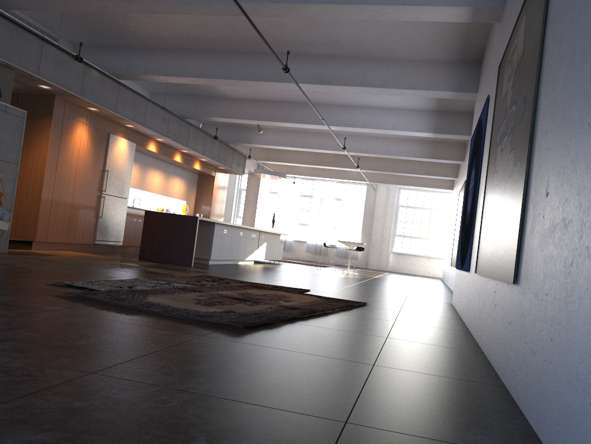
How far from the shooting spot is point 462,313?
20.6 ft

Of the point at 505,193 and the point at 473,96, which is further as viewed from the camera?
the point at 473,96

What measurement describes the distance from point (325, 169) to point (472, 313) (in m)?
15.9

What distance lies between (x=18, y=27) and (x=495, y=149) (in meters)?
6.88

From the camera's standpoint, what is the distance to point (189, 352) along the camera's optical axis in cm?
276

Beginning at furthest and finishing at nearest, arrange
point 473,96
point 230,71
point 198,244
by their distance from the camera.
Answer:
1. point 198,244
2. point 230,71
3. point 473,96

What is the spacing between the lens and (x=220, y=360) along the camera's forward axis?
268cm

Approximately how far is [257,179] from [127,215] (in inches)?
395

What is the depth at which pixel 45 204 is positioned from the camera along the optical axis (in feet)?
29.4

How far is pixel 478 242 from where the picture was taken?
5.14 meters

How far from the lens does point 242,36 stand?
847cm

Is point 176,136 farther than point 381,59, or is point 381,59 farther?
point 176,136

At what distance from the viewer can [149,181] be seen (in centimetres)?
1318

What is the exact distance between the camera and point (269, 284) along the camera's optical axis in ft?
25.0

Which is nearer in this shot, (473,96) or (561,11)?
(561,11)

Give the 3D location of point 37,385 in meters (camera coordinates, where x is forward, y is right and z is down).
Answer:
(1.94, -1.06, 0.58)

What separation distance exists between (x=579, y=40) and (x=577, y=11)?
0.61 ft

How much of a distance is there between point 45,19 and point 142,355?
8462 millimetres

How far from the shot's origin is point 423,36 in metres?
7.64

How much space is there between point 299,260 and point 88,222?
12.5 meters

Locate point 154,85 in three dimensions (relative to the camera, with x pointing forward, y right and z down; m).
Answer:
(12.04, -3.83, -3.48)

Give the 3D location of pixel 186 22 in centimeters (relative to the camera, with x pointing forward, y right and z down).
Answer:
(819, -210, -337)

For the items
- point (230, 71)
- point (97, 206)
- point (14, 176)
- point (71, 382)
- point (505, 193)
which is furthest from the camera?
point (97, 206)
